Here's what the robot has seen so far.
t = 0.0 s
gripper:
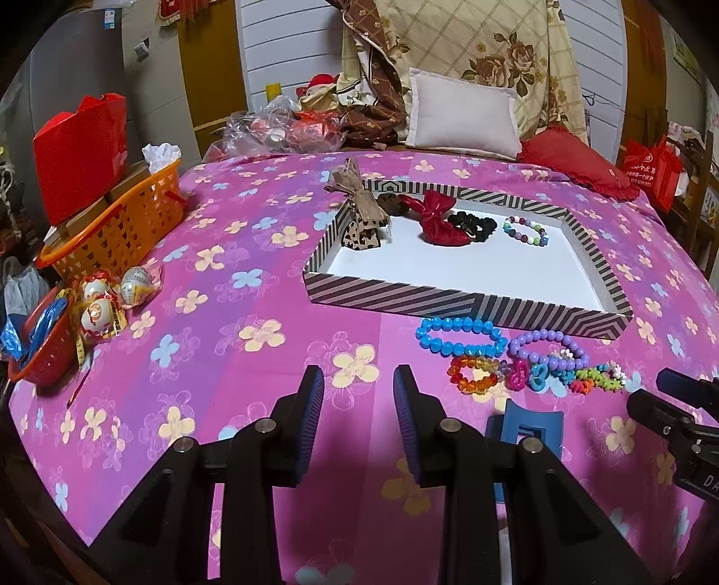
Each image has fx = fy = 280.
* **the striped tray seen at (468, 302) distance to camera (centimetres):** 21
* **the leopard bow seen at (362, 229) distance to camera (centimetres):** 30
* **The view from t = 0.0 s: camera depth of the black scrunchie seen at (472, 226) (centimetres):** 31
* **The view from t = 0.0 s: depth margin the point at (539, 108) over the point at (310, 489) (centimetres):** 54
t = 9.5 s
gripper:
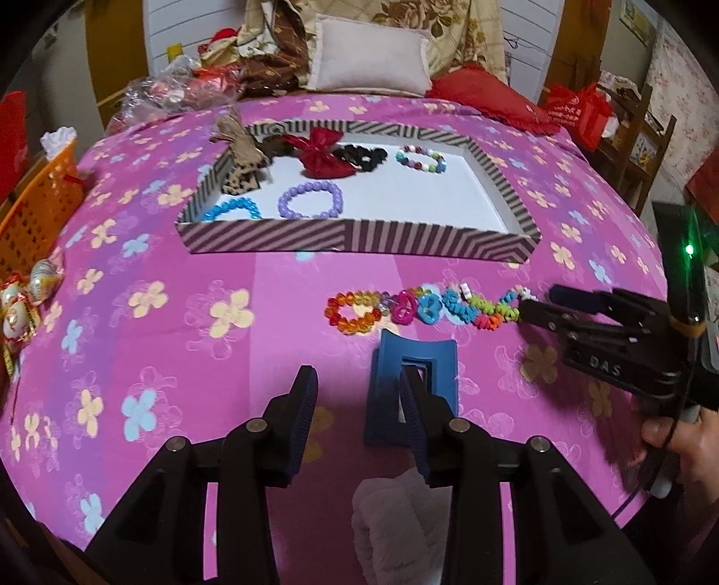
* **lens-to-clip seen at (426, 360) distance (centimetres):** 16
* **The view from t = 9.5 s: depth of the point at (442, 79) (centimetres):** 69
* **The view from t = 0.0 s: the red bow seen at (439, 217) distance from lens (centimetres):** 33
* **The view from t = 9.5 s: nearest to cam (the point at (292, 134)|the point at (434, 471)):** point at (434, 471)
